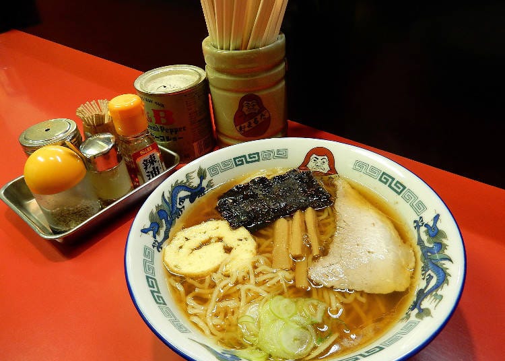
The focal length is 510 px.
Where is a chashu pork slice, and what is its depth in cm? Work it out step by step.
Pixel: (363, 248)
Opposite edges: (335, 178), (382, 293)
Apparent size = sqrt((382 - 335)**2 + (293 - 178)**2) = 124 px
Physical size ~ 8.9 cm
Depth = focal length * physical size / apparent size = 510 * 8.9 / 124 = 36.6 cm
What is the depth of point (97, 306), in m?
0.376
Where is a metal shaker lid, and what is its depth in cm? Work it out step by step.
Pixel: (50, 135)
Opposite edges: (19, 141), (78, 129)
Apparent size = sqrt((78 - 19)**2 + (141 - 129)**2) = 60 px
Physical size ~ 5.4 cm
Depth = focal length * physical size / apparent size = 510 * 5.4 / 60 = 45.9 cm
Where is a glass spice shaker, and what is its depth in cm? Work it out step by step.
Pixel: (135, 139)
Opposite edges: (121, 95), (149, 180)
Apparent size = sqrt((149 - 121)**2 + (180 - 95)**2) = 89 px
Physical size ~ 7.7 cm
Depth = focal length * physical size / apparent size = 510 * 7.7 / 89 = 44.1 cm
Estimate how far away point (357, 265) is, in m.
0.361
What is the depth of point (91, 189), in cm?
43.0
